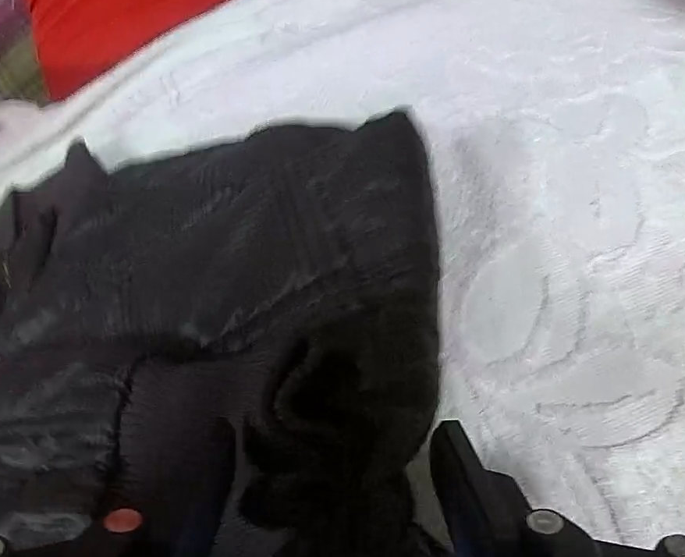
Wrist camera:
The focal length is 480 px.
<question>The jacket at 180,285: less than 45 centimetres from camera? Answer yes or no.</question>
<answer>Yes.</answer>
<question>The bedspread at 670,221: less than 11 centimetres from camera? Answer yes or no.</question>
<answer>No.</answer>
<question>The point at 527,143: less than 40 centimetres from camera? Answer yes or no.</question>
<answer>Yes.</answer>
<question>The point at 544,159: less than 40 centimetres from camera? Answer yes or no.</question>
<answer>Yes.</answer>
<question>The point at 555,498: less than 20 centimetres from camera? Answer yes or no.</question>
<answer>Yes.</answer>
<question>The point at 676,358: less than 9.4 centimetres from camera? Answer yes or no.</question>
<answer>No.</answer>
